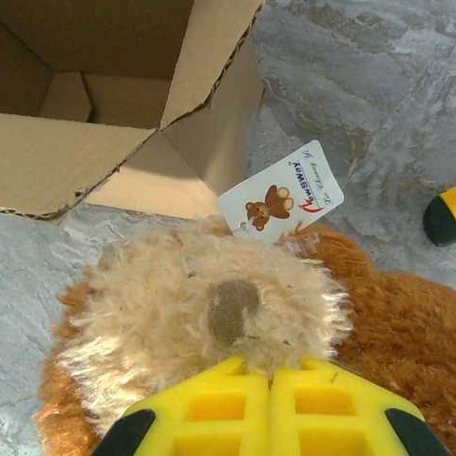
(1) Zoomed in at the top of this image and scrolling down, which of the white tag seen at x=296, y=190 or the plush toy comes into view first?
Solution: The white tag
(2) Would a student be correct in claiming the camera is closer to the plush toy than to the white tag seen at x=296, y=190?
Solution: Yes
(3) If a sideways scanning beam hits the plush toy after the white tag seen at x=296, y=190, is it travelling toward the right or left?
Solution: Left
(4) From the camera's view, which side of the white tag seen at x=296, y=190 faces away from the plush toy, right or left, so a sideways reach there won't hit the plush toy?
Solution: Right
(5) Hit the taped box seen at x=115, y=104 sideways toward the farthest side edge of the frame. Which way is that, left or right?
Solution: Right
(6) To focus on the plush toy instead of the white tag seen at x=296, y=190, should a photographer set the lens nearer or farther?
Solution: Nearer
